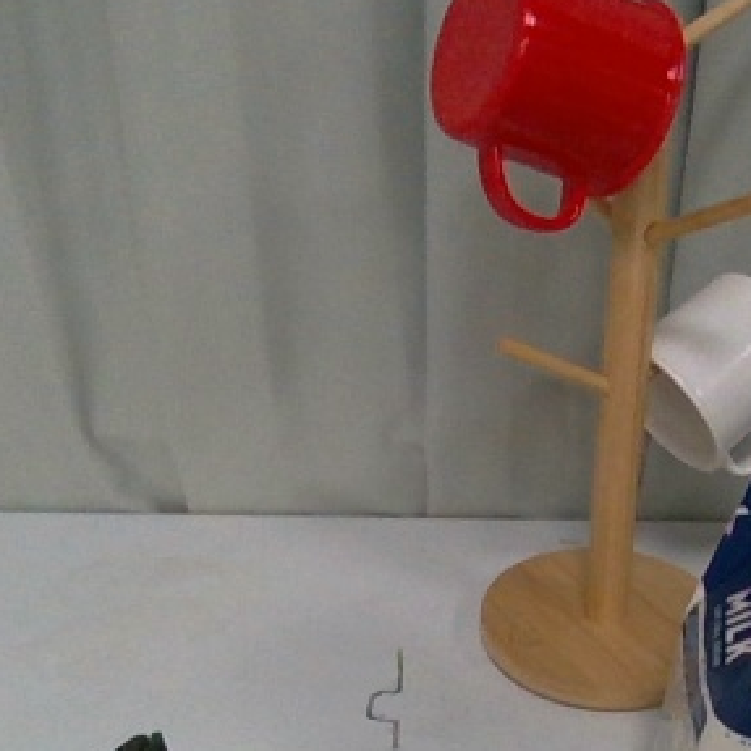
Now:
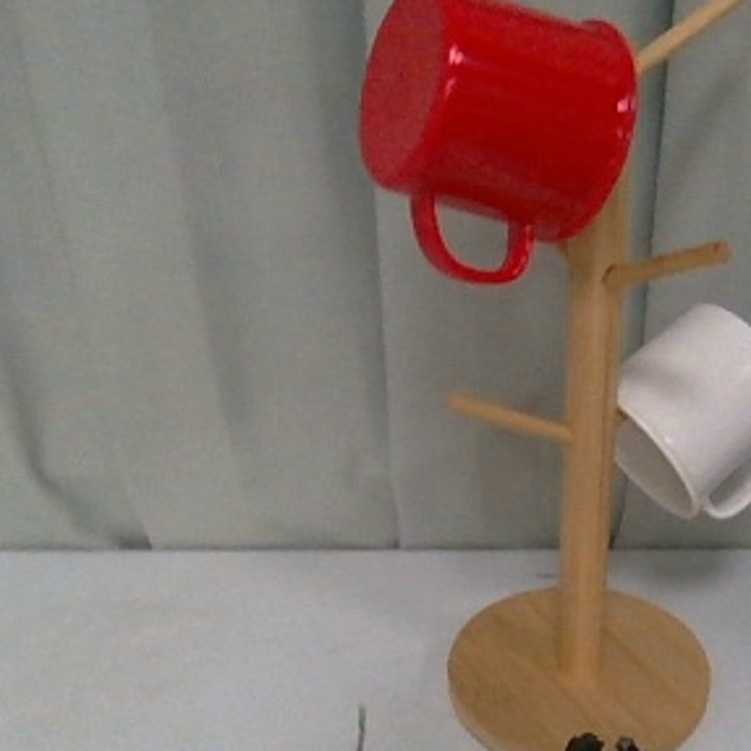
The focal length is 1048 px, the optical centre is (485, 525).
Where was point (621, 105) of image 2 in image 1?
[671, 73]
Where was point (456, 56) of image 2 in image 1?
[530, 18]
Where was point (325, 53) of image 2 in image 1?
[386, 34]
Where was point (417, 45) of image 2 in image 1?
[492, 9]
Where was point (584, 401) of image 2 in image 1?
[622, 351]
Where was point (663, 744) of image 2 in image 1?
hidden
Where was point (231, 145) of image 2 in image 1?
[295, 117]
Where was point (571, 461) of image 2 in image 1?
[608, 409]
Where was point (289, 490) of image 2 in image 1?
[327, 454]
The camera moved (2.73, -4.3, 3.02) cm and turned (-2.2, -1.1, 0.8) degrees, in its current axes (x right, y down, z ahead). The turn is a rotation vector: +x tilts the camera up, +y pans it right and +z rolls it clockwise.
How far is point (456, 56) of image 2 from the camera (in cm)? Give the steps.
In image 1: (530, 18)
Lens distortion: small
Without the rotation = (530, 18) rotated by (2.2, 1.1, -0.8) degrees = (544, -34)
Parallax in y = -34 - 56 = -90 px
Pixels from centre = -34 - 525 = -559 px
Depth = (focal length * move down - pixels from centre * move ahead) / parallax = (1048 * (-4.3) - (-559) * 3.02) / (-90) = (-4506.4 - (-1688.18)) / (-90) = -2818.22 / (-90) = 31.3 cm
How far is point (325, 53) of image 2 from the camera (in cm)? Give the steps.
In image 1: (386, 34)
Lens distortion: small
Without the rotation = (386, 34) rotated by (2.2, 1.1, -0.8) degrees = (397, -14)
Parallax in x = 397 - 325 = 72 px
Pixels from centre = 397 - 485 = -88 px
Depth = (focal length * move right - pixels from centre * move ahead) / parallax = (1048 * 2.73 - (-88) * 3.02) / 72 = (2861.04 - (-265.76)) / 72 = 3126.8 / 72 = 43.4 cm
